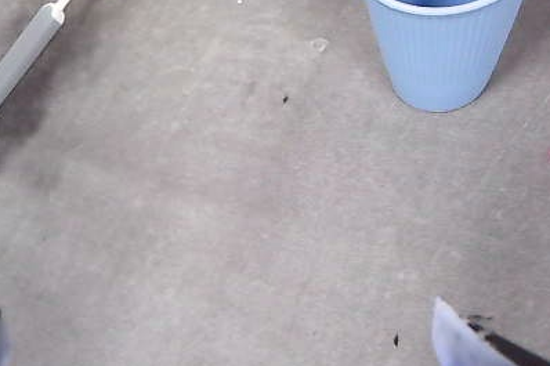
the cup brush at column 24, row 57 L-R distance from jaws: 14.6 cm left
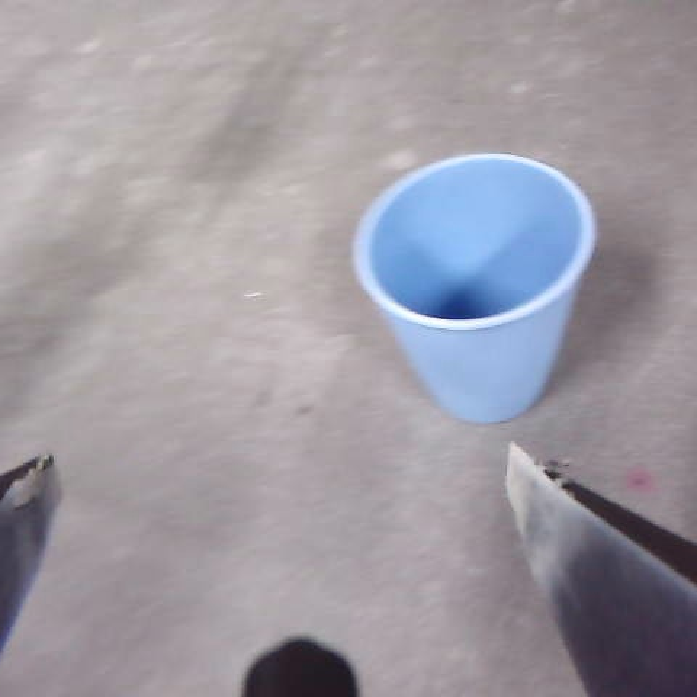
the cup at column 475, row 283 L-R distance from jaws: 9.0 cm right
